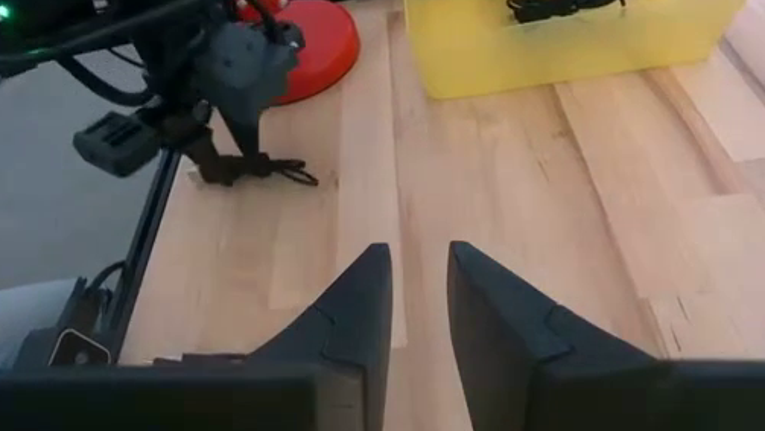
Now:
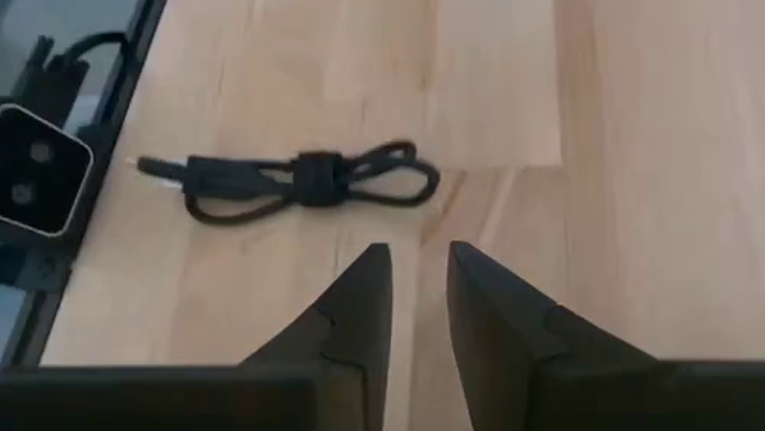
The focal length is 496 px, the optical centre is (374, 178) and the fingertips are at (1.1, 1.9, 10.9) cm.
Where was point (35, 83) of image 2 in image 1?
[77, 309]
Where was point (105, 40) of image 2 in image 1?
[113, 269]
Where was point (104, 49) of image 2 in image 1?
[112, 275]
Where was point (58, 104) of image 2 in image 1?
[89, 322]
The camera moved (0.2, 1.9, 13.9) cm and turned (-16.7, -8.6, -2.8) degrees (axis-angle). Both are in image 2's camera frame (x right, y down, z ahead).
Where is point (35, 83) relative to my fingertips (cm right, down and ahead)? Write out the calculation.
In image 1: (77, 309)
Lens distortion: small
Corrected for the turn = (77, 309) rotated by (16.7, 8.6, 2.8) degrees = (175, 146)
Parallax in x = 175 − 35 = 140 px
Pixels from centre = 175 − 374 = -199 px
Depth = (focal length × move right − pixels from centre × move ahead) / parallax = (496 × 0.2 − (-199) × 13.9) / 140 = (99.2 − (-2766.1)) / 140 = 2865.3 / 140 = 20.5 cm
Right of the camera ≈ -14.2 cm
Down from the camera ≈ -4.0 cm
From the fingertips = (right, down, depth) − fingertips = (-14.2, -4.0, 20.5) − (1.1, 1.9, 10.9) = (-15.3, -5.9, 9.6) cm
Between the fingers? no
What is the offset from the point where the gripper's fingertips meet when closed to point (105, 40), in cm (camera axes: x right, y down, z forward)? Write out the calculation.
In image 1: (113, 269)
Lens distortion: small
Corrected for the turn = (113, 269) rotated by (16.7, 8.6, 2.8) degrees = (203, 112)
Parallax in x = 203 − 105 = 98 px
Pixels from centre = 203 − 374 = -171 px
Depth = (focal length × move right − pixels from centre × move ahead) / parallax = (496 × 0.2 − (-171) × 13.9) / 98 = (99.2 − (-2376.9)) / 98 = 2476.1 / 98 = 25.3 cm
Right of the camera = (x − centre x) × depth / focal length = (105 − 374) × 25.3 / 496 = -13.7 cm
Down from the camera = (y − centre y) × depth / focal length = (40 − 178) × 25.3 / 496 = -7.0 cm
From the fingertips = (right, down, depth) − fingertips = (-13.7, -7.0, 25.3) − (1.1, 1.9, 10.9) = (-14.8, -8.9, 14.4) cm
Between the fingers? no
